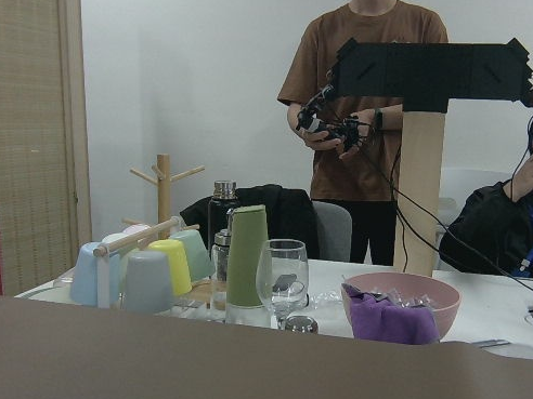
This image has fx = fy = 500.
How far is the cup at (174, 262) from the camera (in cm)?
84.2
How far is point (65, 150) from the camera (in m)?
1.873
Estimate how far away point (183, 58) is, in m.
2.556
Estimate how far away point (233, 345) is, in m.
0.594
